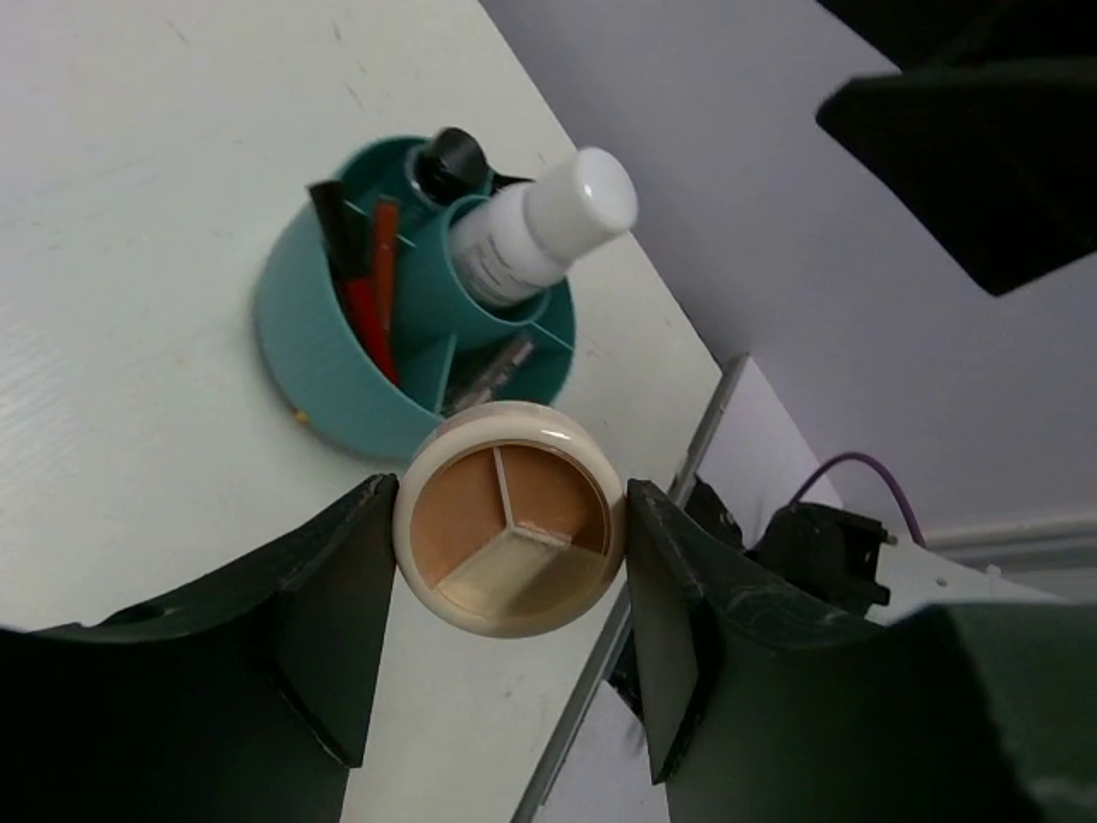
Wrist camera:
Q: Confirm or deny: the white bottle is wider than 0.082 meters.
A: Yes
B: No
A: B
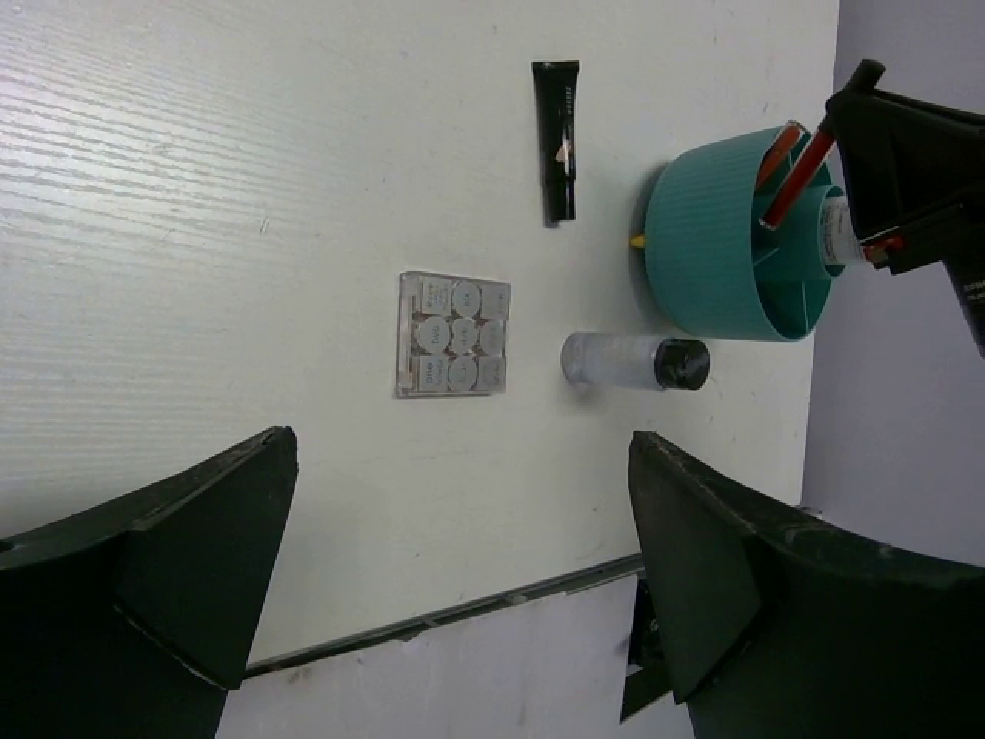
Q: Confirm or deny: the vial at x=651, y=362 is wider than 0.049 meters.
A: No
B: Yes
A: A
